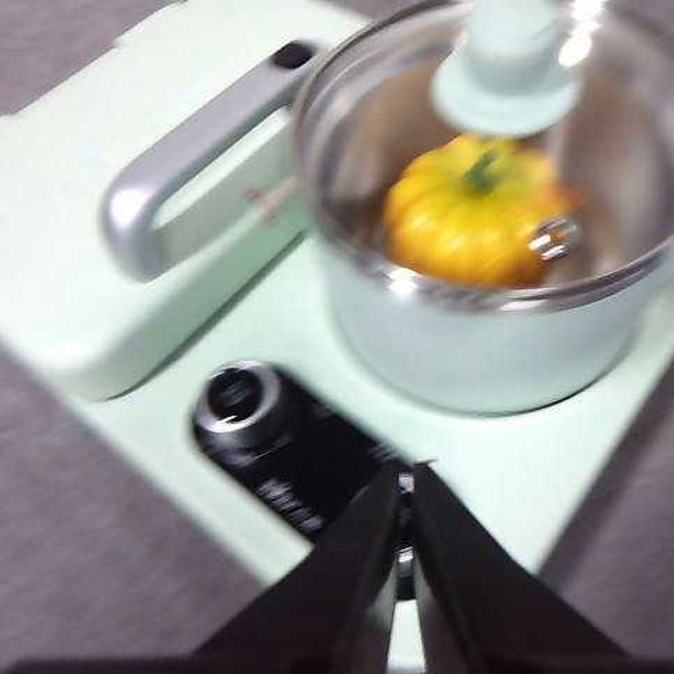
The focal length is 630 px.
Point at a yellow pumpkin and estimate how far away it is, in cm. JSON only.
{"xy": [469, 214], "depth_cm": 26.0}
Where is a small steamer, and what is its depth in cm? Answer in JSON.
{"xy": [504, 323], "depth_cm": 21.2}
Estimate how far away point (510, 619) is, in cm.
7.2
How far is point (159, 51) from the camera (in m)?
0.372
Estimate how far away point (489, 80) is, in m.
0.215
